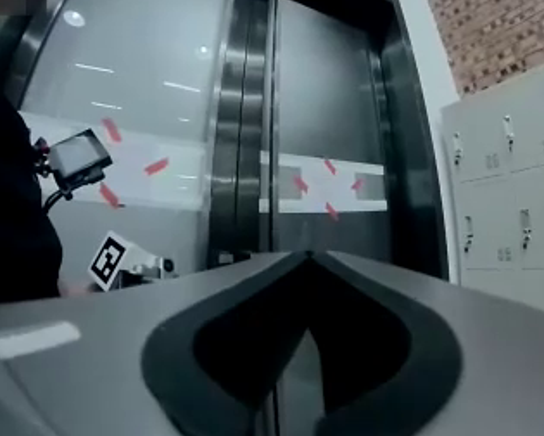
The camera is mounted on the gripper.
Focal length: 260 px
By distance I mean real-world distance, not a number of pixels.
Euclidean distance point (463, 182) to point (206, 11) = 150.2 centimetres
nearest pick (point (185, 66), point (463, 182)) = point (185, 66)
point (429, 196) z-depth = 113.7 centimetres
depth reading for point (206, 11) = 89.2 centimetres
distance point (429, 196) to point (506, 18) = 133.5 centimetres
